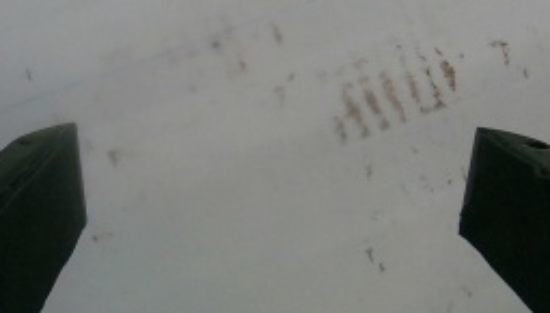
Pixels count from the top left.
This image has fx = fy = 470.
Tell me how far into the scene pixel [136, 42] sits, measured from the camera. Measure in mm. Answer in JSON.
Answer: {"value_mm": 225}
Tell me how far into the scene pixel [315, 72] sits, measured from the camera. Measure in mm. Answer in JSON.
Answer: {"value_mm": 244}
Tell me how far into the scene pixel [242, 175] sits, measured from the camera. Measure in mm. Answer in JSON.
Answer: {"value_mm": 243}
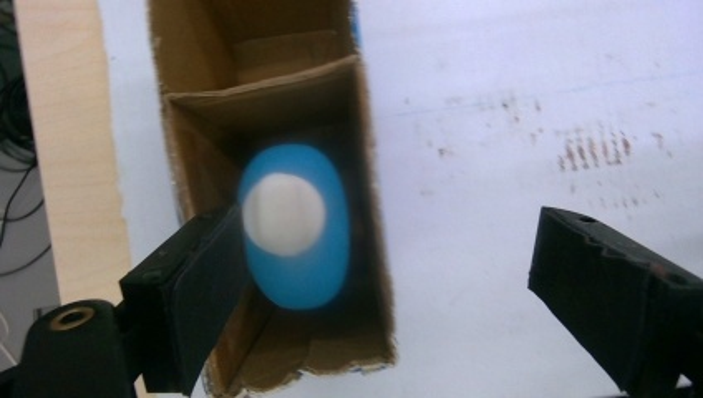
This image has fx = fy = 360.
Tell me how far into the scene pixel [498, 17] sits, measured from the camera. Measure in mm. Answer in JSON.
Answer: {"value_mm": 342}
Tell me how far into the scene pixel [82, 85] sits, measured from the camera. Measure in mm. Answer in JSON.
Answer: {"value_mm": 350}
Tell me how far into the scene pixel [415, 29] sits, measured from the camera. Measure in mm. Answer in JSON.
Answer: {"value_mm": 341}
